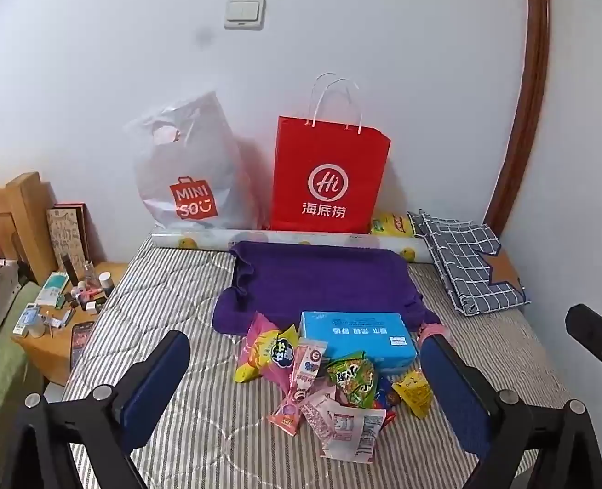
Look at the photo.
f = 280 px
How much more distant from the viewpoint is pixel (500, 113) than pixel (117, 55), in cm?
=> ~13.8 cm
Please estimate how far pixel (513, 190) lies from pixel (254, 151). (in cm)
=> ~76.8 cm
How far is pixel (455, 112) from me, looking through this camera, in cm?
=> ~61.6 cm
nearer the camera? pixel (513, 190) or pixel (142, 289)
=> Pixel (142, 289)
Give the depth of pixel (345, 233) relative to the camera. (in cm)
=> ~65.3 cm
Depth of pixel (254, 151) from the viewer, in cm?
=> ~65.3 cm
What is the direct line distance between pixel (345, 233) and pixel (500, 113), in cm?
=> ~60.2 cm
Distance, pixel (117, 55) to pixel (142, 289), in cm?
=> ~57.7 cm
